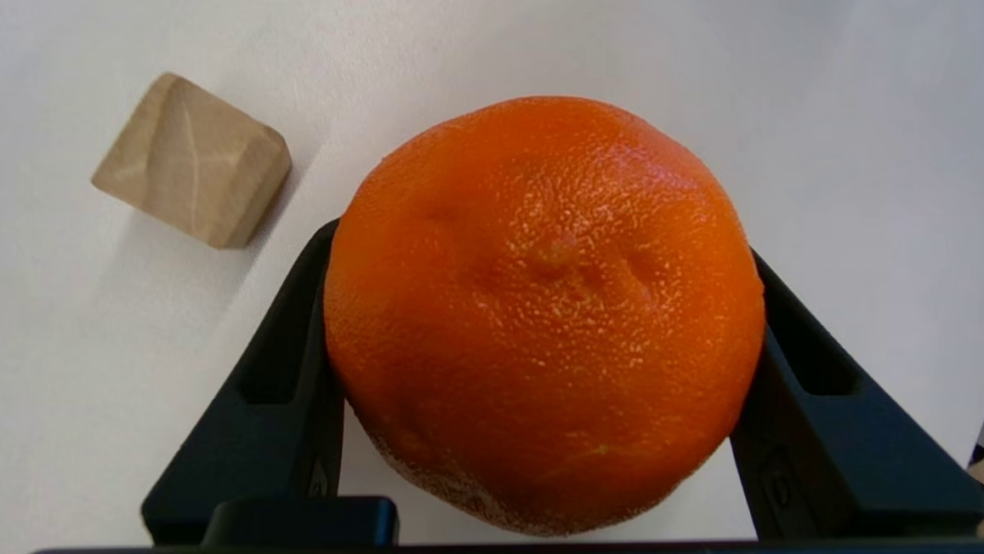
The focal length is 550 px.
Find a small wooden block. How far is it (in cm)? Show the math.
Position in the image: (192, 161)
Opposite edges: (164, 222), (232, 105)
Size in pixels = √((232 - 164)² + (222 - 105)²) = 135 px
Actual size ≈ 2.5 cm
Depth = focal length · actual size / size in pixels = 550 · 2.5 / 135 = 10.2 cm
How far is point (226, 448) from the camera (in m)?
0.069
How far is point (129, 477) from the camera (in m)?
0.119
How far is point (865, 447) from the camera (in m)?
0.068
